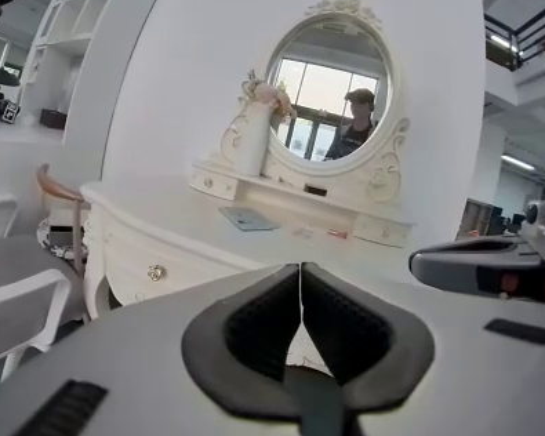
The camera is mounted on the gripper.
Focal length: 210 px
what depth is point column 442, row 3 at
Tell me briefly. Along the camera's viewing axis, point column 442, row 3 is 385 mm out.
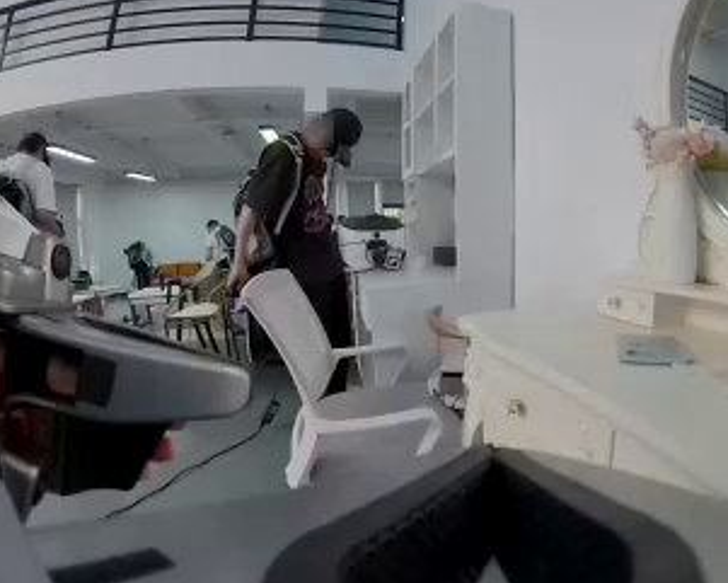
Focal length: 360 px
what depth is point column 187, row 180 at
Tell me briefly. Along the camera's viewing axis, point column 187, row 180 is 4831 mm out.
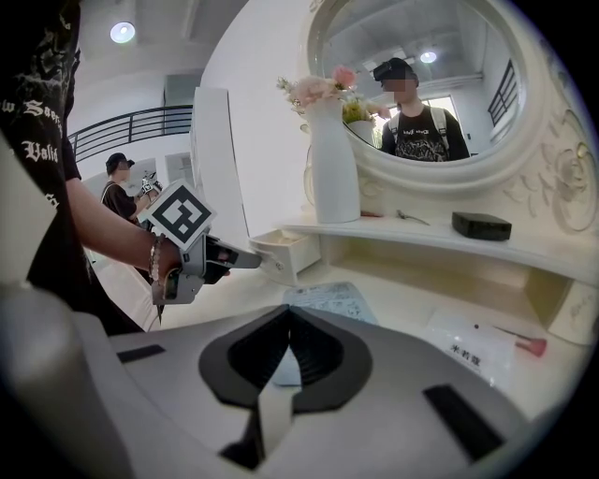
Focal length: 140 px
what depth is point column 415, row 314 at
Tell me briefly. Along the camera's viewing axis, point column 415, row 314 is 129 mm out.
